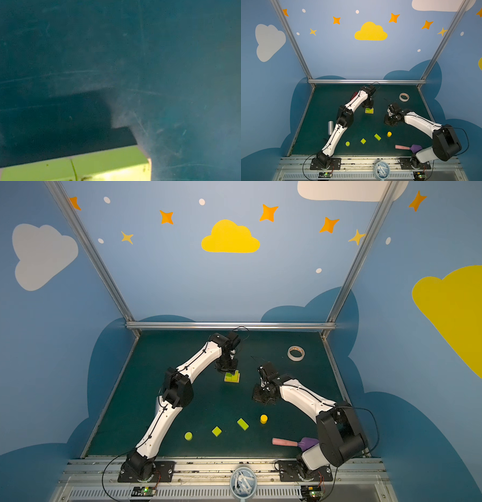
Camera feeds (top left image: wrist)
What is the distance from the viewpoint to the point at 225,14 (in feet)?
0.408

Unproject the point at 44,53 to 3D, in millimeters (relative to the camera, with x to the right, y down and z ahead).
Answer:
(-34, -15, 98)

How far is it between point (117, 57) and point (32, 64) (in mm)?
39

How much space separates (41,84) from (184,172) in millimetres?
94

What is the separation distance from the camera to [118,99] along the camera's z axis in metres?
0.116

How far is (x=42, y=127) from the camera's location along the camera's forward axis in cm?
10.5

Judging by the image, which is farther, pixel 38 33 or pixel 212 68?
pixel 212 68

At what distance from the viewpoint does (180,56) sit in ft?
0.400

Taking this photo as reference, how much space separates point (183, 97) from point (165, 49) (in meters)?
0.026

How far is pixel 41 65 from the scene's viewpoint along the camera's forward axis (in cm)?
9.9

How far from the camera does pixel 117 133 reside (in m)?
0.120

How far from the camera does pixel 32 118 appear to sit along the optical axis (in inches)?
4.03

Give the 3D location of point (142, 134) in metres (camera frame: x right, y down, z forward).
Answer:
(0.010, 0.022, 0.126)

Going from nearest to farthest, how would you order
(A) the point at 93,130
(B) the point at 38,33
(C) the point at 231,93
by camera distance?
1. (B) the point at 38,33
2. (A) the point at 93,130
3. (C) the point at 231,93

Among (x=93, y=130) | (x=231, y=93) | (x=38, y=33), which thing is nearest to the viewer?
(x=38, y=33)

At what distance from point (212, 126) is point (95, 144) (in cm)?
6.4

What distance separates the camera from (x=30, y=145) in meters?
0.105

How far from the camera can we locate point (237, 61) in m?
0.133

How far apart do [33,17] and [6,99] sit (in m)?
0.035

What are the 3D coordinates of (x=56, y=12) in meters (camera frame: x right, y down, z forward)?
(-0.027, -0.030, 0.096)

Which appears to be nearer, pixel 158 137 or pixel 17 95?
pixel 17 95

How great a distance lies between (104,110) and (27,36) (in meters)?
0.048

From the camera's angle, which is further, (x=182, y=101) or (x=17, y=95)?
(x=182, y=101)
